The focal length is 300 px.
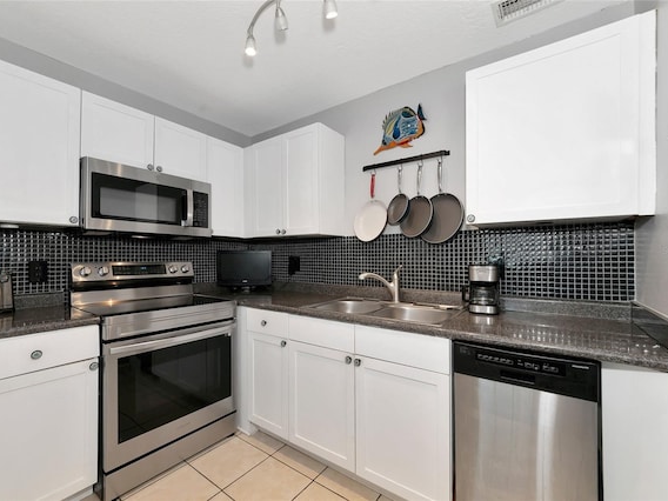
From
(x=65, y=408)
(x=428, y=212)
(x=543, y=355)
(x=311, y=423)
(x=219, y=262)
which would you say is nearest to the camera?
(x=543, y=355)

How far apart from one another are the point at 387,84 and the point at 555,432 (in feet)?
7.09

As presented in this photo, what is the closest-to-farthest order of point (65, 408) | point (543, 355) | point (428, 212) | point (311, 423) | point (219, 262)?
point (543, 355) < point (65, 408) < point (311, 423) < point (428, 212) < point (219, 262)

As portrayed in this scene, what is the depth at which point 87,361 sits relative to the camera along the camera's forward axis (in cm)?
143

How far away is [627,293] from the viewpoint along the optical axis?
4.79 feet

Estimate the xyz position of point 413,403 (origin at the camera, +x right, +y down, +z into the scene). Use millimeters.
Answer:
(355, 692, 1369)

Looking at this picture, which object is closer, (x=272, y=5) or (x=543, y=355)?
(x=543, y=355)

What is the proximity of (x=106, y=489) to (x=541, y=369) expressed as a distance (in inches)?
78.5

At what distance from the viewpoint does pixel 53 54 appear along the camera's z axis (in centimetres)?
178

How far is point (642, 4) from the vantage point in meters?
1.37

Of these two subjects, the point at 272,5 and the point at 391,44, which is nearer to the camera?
the point at 272,5

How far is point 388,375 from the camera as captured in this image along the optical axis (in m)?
1.44

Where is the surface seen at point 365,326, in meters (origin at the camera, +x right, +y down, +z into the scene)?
(0.15, 0.38, 1.51)

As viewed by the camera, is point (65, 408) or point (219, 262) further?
point (219, 262)

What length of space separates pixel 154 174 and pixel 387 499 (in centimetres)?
230

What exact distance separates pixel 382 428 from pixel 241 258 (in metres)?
1.70

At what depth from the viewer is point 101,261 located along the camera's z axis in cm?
203

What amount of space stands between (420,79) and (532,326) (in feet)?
5.50

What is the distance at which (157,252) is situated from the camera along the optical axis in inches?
91.5

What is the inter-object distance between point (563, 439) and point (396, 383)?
2.02 ft

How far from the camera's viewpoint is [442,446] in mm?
1292

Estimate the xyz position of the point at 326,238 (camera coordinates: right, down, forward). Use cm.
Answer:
(-7, -10, 250)

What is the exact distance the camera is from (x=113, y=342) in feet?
4.88
